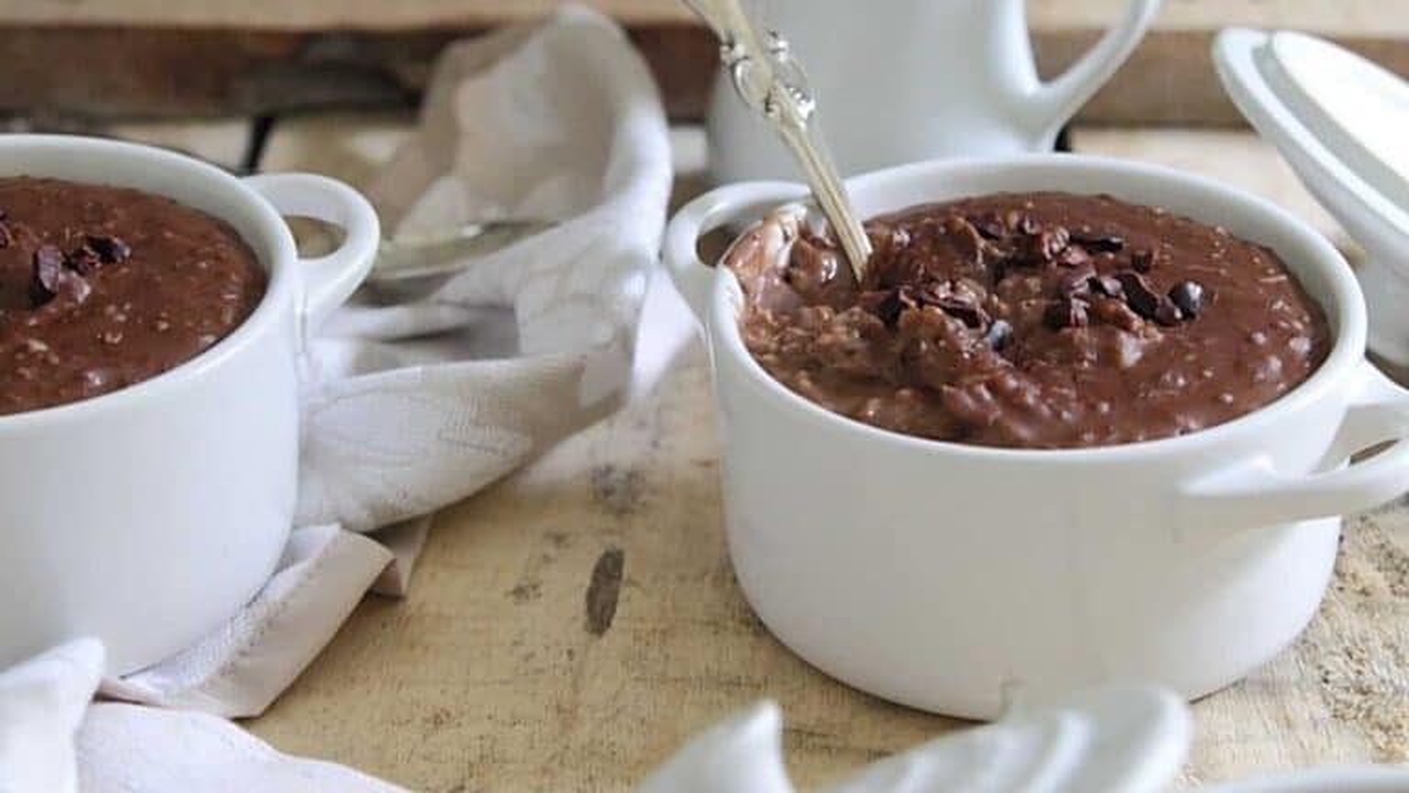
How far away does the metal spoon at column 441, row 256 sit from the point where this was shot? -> 69.8 cm or so.
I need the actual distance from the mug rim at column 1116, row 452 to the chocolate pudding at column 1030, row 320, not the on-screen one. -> approx 4.0 cm
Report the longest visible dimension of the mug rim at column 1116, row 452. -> It measures roughly 10.6 cm.
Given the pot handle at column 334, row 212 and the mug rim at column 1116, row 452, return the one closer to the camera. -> The closer one is the mug rim.
